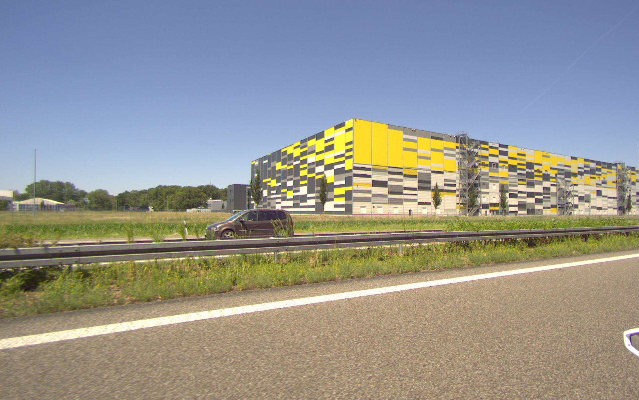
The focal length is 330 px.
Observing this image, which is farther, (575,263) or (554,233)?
(554,233)

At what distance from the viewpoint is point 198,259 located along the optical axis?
7466 millimetres

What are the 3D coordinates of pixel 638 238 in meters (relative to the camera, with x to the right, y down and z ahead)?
(14.19, 1.56, 14.70)

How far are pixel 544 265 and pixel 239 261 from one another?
773 centimetres

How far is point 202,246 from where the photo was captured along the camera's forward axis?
6895 mm

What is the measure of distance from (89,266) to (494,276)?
8.38m

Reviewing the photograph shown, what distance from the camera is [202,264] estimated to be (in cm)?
693

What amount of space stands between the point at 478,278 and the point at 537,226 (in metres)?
8.23

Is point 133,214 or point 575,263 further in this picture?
point 133,214

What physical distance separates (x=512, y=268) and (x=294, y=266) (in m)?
5.29

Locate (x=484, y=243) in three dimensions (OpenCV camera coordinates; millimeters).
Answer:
(5670, 1379, 11436)

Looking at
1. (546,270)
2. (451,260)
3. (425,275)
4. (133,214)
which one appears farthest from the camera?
(133,214)

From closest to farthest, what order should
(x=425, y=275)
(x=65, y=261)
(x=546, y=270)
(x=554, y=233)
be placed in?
(x=65, y=261) < (x=425, y=275) < (x=546, y=270) < (x=554, y=233)

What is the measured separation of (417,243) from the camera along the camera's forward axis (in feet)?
39.4

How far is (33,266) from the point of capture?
19.0 ft

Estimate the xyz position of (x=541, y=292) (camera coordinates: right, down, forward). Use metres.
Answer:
(3.84, 1.50, 5.72)

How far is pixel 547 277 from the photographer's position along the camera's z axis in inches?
277

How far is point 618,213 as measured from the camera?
17.2 meters

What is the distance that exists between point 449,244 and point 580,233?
9087 mm

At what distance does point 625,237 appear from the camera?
1457 cm

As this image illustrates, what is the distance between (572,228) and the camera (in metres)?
14.6

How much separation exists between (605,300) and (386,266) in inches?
150
